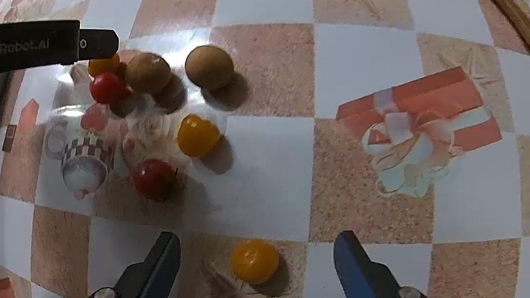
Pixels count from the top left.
Of the red tomato at (x=109, y=89) and the smooth yellow-orange tomato at (x=253, y=259), the more remote from the camera is the red tomato.
The true width of the smooth yellow-orange tomato at (x=253, y=259) is 2 cm.
The straight-line distance between the smooth yellow-orange tomato at (x=253, y=259) and the red tomato at (x=109, y=89) is 13 cm.
